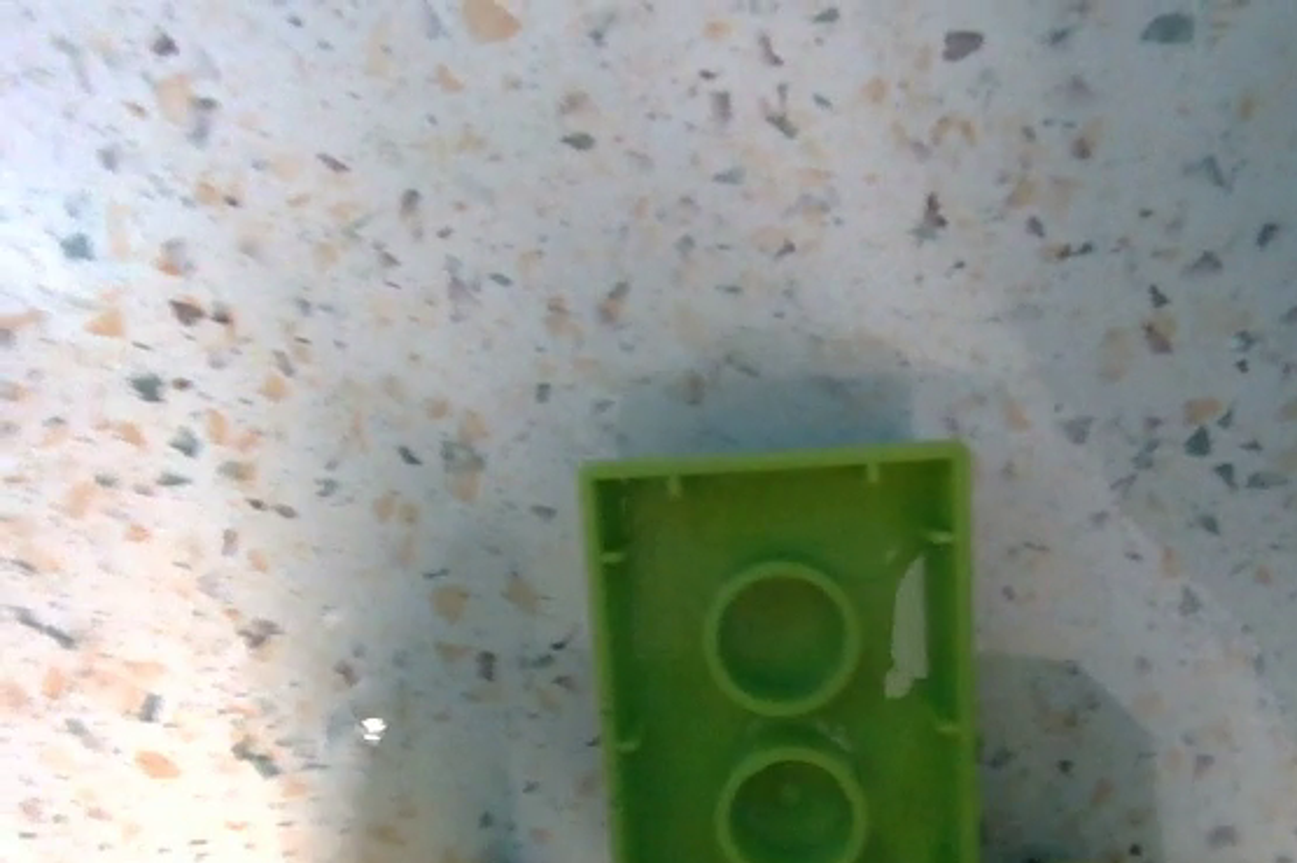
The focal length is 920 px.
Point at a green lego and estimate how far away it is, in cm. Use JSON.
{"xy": [780, 595], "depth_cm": 7.9}
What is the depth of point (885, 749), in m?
0.08
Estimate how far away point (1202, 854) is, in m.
0.09
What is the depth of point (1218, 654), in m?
0.09
